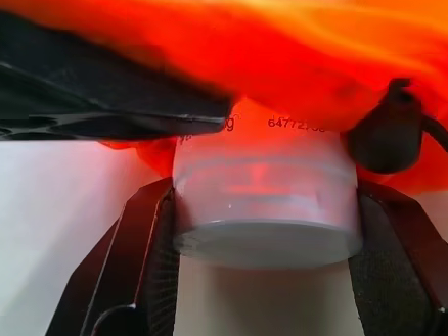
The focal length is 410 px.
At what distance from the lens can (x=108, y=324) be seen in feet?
0.19

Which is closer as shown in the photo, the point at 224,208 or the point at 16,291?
the point at 224,208

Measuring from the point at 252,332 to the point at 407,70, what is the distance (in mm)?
62

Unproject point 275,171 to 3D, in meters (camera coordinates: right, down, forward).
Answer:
(0.009, 0.001, 0.074)

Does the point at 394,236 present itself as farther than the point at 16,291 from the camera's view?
No

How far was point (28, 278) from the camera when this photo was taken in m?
0.11

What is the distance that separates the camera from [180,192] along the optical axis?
82 mm

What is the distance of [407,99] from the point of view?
65mm

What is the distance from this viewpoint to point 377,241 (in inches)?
2.93

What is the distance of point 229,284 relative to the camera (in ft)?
0.31

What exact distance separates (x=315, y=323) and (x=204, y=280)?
0.088ft

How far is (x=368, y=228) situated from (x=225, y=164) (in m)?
0.03

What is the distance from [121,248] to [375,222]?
0.05m

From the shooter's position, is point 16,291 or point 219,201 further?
point 16,291

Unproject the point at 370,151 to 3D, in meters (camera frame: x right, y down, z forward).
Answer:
(0.028, -0.003, 0.077)

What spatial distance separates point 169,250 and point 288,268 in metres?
0.03

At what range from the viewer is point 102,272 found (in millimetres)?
63

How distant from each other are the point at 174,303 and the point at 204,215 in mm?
24

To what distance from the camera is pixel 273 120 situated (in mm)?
78

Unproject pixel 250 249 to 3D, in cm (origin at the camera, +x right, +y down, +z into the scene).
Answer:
(0.5, 1.7, 8.4)

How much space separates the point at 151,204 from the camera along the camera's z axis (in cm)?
7.8
